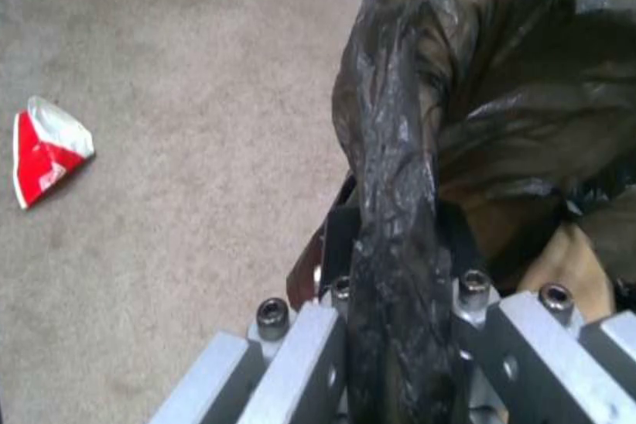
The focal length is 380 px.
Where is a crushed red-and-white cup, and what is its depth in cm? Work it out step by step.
Location: (53, 141)
Edge pixels: (14, 119), (62, 177)
Size in the image = sqrt((62 - 14)^2 + (177 - 119)^2) = 75 px
Real size ≈ 12.5 cm
Distance from the camera = focal length * real size / size in the image = 380 * 12.5 / 75 = 63.3 cm
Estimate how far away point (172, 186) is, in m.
0.677
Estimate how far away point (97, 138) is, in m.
0.714
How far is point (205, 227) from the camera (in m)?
0.644
